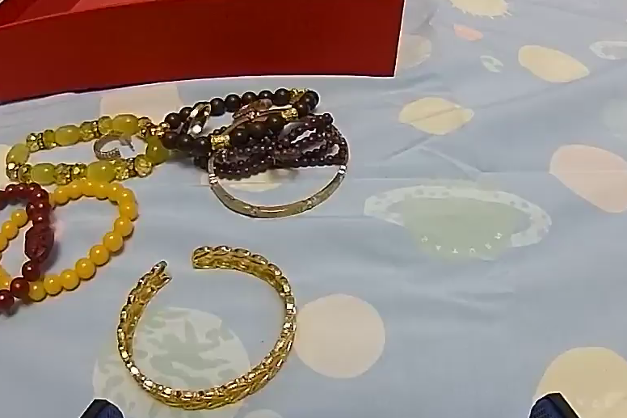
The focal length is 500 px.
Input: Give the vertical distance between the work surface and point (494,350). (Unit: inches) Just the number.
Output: 0.0
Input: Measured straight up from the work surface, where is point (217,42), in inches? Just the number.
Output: 0.9
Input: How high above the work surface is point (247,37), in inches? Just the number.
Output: 1.0
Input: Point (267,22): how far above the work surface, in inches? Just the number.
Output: 1.3
